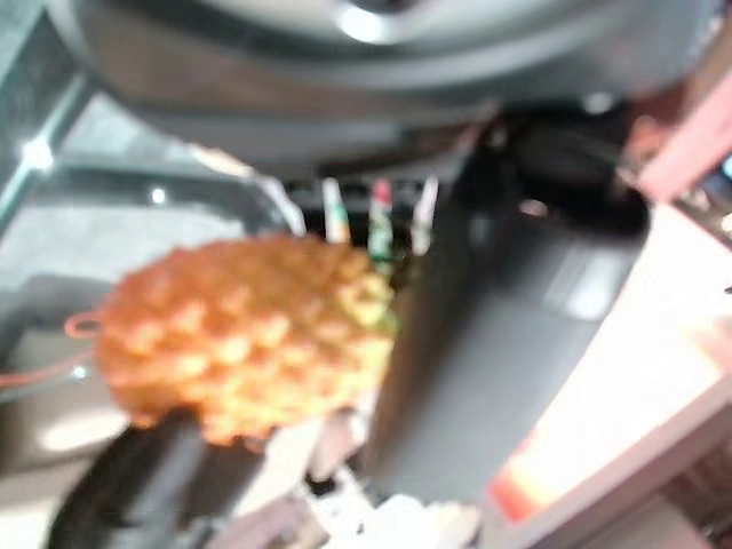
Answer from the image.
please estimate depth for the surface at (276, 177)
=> Approx. 3.2 in
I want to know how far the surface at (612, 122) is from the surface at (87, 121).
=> Approx. 18.7 in
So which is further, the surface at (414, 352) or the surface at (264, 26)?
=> The surface at (414, 352)
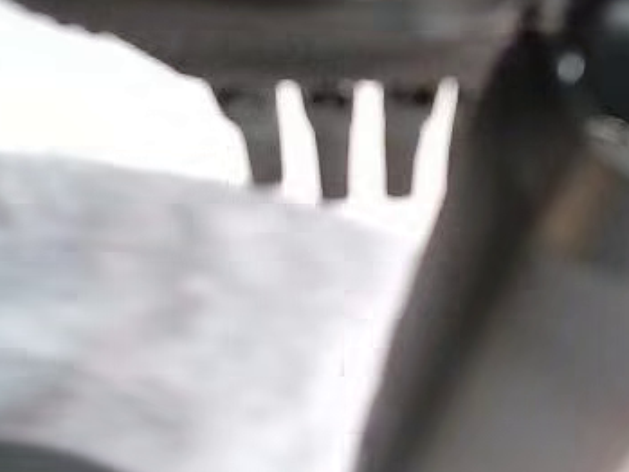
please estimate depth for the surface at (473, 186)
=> Approx. 2.4 in
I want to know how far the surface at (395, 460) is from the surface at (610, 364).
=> Approx. 1.4 in
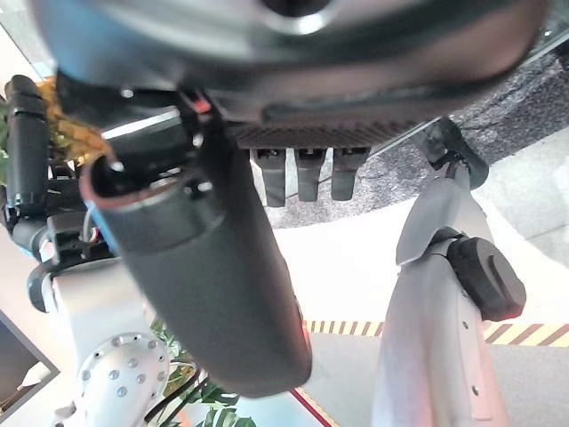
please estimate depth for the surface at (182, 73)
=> Approx. 1.9 in
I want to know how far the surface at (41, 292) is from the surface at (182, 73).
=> Approx. 10.9 in
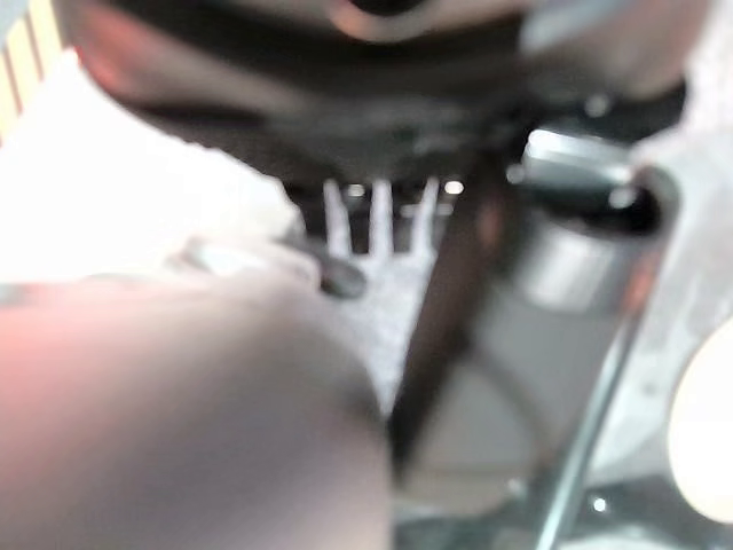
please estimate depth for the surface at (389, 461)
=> Approx. 3.4 in
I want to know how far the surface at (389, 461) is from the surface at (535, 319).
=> Approx. 2.2 in
